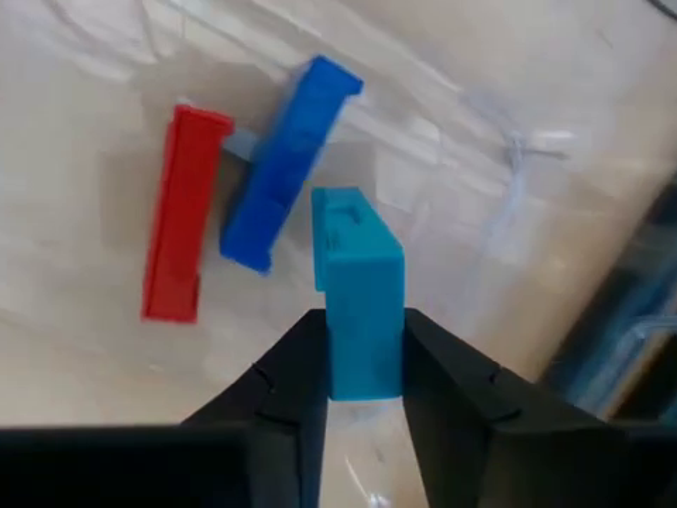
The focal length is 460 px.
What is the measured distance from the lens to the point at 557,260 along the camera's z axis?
0.204 metres

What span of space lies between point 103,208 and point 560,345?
8.04 inches

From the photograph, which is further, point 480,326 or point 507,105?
point 480,326

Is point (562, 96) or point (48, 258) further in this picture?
point (562, 96)

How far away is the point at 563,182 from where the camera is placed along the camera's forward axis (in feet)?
0.634

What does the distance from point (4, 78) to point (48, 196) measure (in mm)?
38

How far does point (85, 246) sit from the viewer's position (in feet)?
0.514

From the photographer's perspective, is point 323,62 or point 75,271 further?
point 75,271

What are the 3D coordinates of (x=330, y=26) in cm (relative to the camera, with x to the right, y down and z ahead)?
(-0.3, -7.7, 15.4)

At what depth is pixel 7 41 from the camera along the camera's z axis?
0.134 metres

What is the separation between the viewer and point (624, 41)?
7.11 inches

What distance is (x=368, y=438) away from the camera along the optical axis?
0.680ft

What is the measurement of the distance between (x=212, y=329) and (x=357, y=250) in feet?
0.337

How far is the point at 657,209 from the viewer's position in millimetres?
206

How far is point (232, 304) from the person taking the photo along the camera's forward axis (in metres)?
0.175

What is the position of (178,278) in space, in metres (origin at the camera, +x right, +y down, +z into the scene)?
(-0.046, 0.007, 0.131)

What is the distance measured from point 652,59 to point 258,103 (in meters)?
0.158
